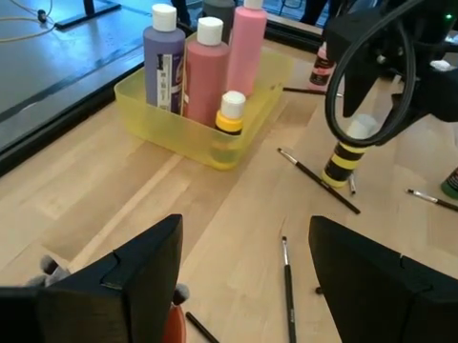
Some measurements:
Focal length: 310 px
Query: If you packed items into a bag while scanning the picture left to right, would the small yellow bottle at [342, 165] go in after the purple bottle at [163, 36]?
Result: Yes.
Query: If only the left half of the picture were kept, would the small yellow bottle at [342, 165] be cropped out?
Result: Yes.
